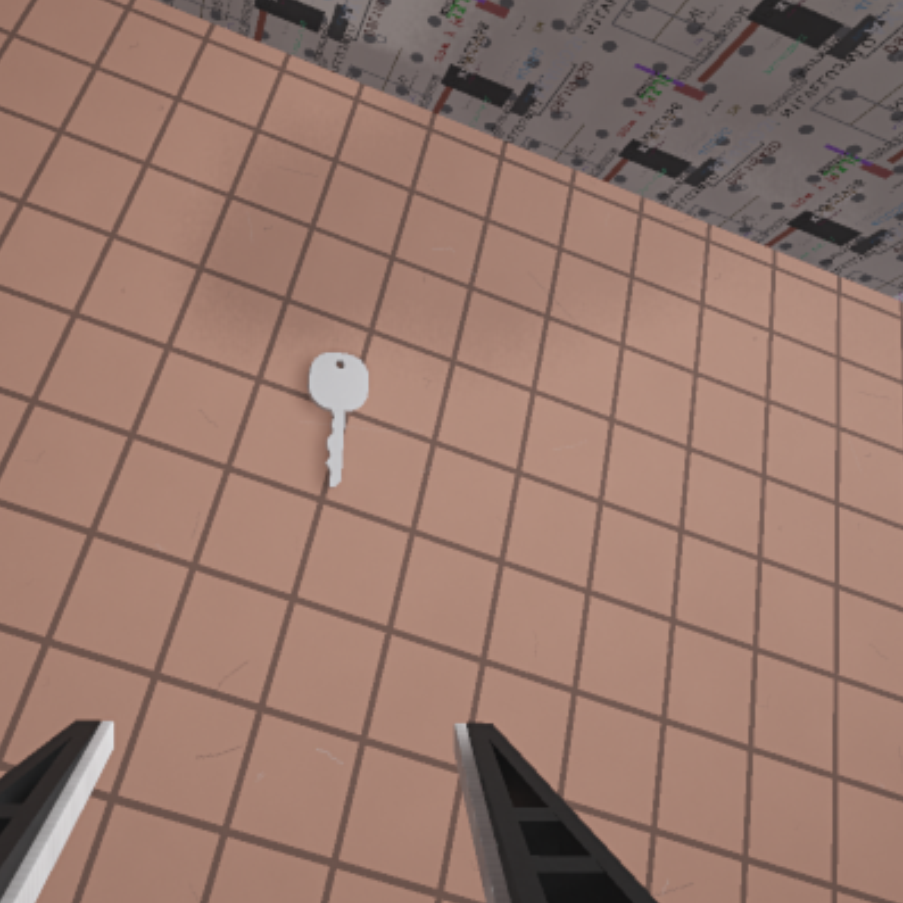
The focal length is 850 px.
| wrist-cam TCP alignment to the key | 0.4 centimeters right and 1.5 centimeters up |
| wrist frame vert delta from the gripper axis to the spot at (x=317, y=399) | 1.6 centimeters up |
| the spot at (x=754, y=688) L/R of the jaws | Right |
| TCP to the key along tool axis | 24.2 centimeters |
